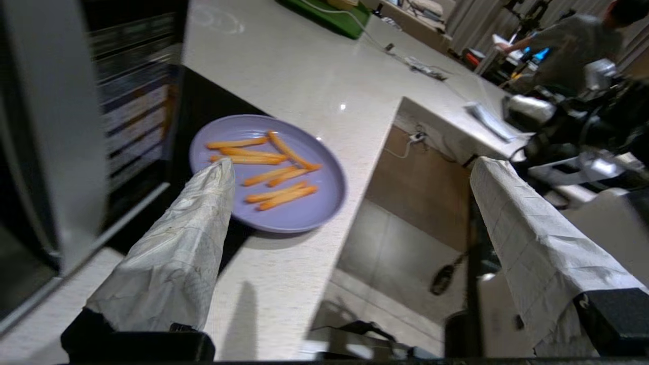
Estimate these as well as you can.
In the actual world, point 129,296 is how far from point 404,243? 159.8cm
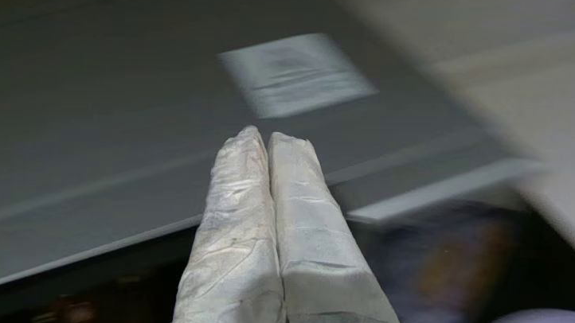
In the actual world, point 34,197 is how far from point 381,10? 55.1cm
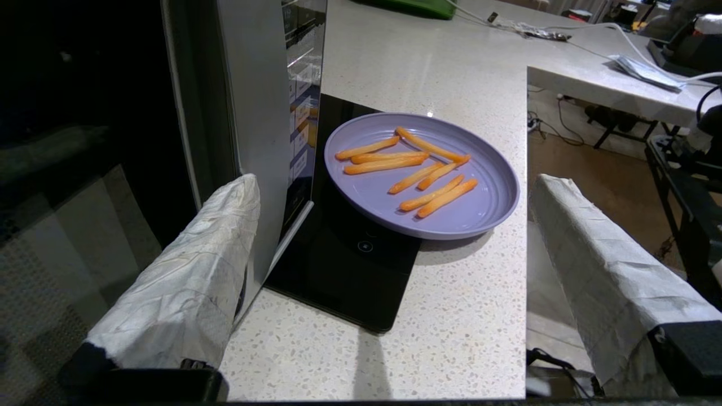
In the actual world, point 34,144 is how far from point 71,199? 2.6cm
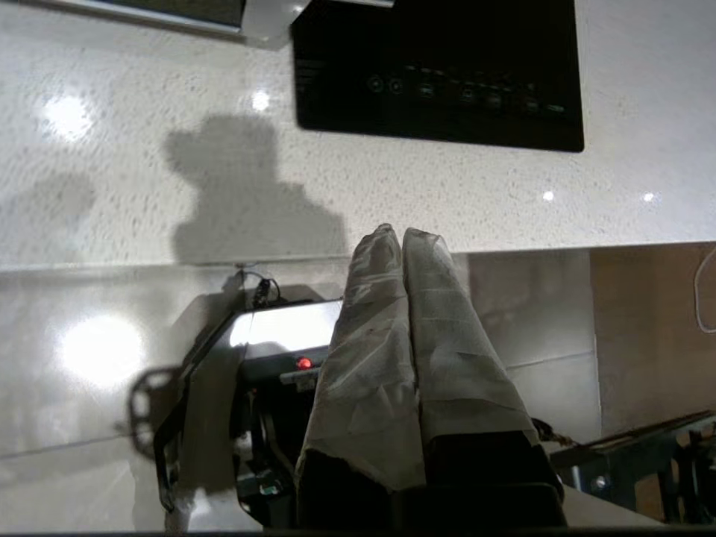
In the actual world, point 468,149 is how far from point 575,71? 16.7cm
